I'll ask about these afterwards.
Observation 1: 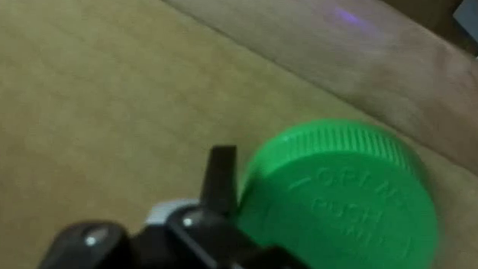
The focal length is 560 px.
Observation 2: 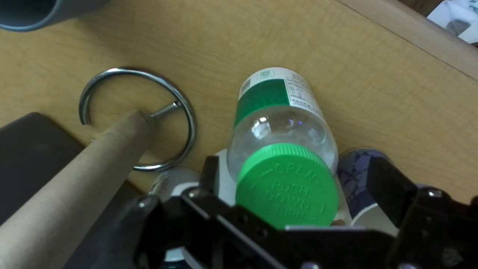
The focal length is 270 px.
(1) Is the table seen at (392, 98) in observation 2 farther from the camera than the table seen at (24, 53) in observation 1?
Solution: yes
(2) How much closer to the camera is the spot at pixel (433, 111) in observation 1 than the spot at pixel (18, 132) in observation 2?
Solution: 117 mm
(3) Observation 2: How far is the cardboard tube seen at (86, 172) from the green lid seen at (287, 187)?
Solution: 153 mm
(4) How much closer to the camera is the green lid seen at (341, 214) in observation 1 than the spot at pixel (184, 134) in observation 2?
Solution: 163 mm
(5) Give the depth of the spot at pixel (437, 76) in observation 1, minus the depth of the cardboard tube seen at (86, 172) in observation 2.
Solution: -44 mm
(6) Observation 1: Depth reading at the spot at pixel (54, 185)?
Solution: 184 mm
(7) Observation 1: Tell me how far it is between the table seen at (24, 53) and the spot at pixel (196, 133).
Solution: 54 mm
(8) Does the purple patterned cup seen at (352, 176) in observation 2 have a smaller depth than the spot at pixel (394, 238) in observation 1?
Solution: no
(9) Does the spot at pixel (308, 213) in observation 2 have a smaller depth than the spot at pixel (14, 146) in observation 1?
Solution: yes
